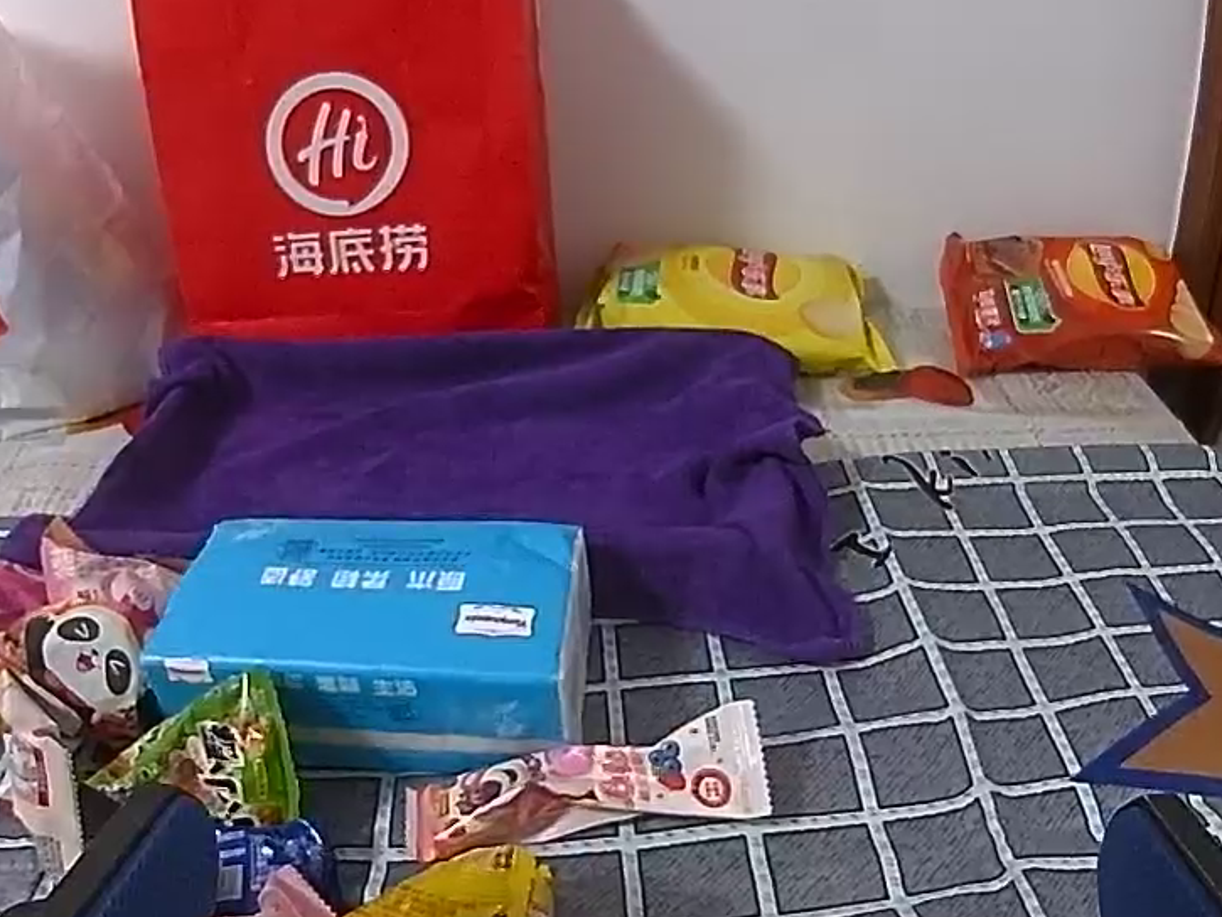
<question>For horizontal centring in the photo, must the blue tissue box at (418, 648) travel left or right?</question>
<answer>right</answer>
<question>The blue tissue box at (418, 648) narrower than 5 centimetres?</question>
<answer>nope</answer>
